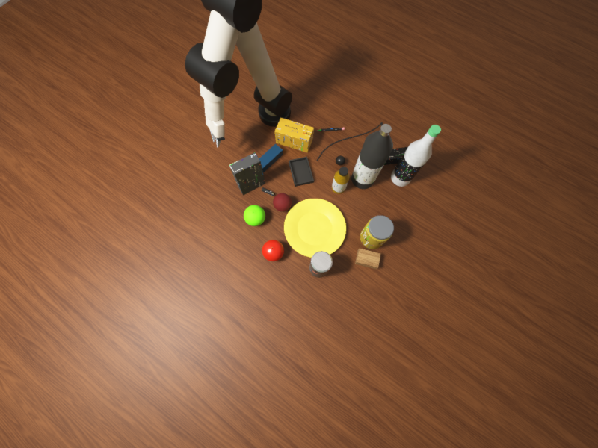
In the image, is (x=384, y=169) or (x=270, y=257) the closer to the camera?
(x=270, y=257)

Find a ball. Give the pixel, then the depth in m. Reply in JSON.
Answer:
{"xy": [282, 202], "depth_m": 1.043}

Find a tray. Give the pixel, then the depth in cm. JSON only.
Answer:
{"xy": [300, 171], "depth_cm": 115.0}

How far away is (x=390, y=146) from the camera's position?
2.964ft

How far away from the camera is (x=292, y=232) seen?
3.492 feet

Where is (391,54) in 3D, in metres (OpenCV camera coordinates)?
(0.411, -0.754, 1.341)

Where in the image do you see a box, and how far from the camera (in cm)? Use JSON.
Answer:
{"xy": [248, 173], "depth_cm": 100.2}

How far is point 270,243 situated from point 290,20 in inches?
42.86

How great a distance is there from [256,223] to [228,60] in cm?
49.5

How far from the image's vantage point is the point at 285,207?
1.053 meters

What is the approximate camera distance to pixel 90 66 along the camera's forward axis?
1301 mm

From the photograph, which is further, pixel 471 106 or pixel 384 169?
pixel 471 106

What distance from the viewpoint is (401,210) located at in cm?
110.6

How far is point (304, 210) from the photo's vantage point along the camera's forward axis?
1.093 meters

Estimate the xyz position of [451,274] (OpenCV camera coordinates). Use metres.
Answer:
(0.523, 0.173, 1.035)

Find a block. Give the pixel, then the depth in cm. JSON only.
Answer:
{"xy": [270, 157], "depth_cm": 113.1}

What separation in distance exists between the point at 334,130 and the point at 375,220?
1.492 feet

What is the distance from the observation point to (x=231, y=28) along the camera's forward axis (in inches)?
28.90

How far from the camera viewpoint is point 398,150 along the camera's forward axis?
1140mm

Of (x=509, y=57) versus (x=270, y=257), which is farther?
(x=509, y=57)

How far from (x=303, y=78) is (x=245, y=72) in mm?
250
